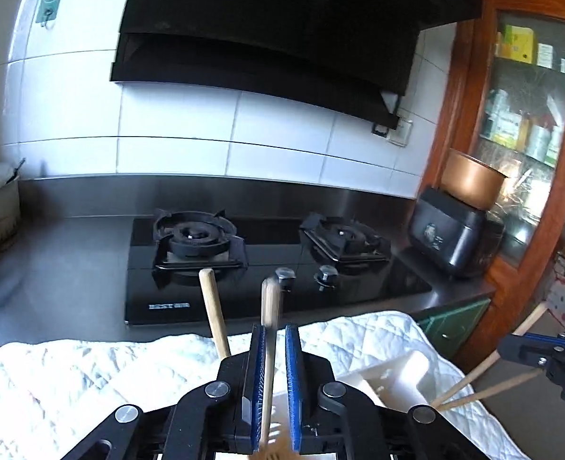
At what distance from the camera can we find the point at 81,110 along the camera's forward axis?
609 mm

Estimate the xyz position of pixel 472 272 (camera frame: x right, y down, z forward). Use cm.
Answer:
(62.7, 12.3, 80.7)

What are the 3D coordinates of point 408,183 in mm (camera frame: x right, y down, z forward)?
(542, -208, 1172)

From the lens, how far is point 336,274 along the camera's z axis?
645 millimetres

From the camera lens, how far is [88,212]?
70.5 cm

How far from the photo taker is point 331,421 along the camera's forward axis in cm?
6.5

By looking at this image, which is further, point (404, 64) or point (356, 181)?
point (356, 181)

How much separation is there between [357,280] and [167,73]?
2.293 feet

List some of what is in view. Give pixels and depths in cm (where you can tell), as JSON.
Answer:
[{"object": "wooden chopstick", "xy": [269, 359]}, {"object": "holder", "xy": [394, 378], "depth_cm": 25.3}]

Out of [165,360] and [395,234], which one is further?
[395,234]

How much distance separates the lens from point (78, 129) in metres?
0.627

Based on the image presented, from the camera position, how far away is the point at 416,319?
631 mm

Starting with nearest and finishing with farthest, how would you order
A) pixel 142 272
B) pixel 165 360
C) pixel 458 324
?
1. pixel 165 360
2. pixel 142 272
3. pixel 458 324

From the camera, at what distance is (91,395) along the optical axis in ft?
0.829

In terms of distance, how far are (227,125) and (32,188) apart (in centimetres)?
60.6

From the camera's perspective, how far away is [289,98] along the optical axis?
0.768 m

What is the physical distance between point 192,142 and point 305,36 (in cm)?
43.8

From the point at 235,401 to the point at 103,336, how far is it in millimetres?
410
